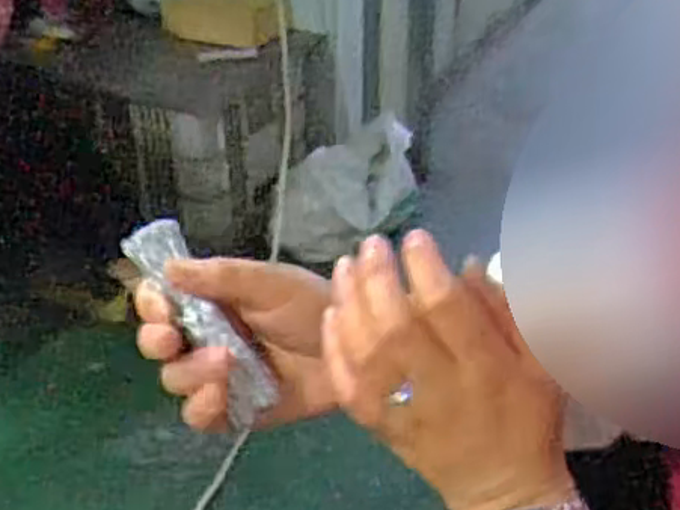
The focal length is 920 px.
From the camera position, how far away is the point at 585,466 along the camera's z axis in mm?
613

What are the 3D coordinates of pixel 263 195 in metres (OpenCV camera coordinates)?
(-0.138, -0.107, 1.650)

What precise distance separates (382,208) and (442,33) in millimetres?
427

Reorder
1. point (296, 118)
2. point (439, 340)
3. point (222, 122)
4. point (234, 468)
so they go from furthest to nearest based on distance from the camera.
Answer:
point (296, 118) → point (222, 122) → point (234, 468) → point (439, 340)

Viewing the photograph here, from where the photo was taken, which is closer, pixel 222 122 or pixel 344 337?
pixel 344 337

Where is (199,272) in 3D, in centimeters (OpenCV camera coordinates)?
(-6.8, 0.8, 44.7)

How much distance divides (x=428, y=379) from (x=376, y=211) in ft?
3.86

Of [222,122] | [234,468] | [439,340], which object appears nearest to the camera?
[439,340]

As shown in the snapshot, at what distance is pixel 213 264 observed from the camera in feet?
1.47

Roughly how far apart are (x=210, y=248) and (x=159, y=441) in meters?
0.41

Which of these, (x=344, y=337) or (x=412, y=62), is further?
(x=412, y=62)

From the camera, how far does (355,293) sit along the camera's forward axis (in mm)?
421

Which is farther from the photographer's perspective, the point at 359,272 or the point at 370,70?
the point at 370,70

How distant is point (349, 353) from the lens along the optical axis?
422 mm

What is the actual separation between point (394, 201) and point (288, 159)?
0.736 ft

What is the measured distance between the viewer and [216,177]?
151.2 cm

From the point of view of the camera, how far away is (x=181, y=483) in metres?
1.17

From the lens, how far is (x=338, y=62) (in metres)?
1.81

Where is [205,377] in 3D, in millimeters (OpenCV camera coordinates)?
(-63, 58, 432)

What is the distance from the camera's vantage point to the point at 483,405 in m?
0.41

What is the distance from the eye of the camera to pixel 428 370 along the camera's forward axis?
410 mm

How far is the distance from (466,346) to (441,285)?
0.03 m

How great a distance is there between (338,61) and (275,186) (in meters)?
0.32
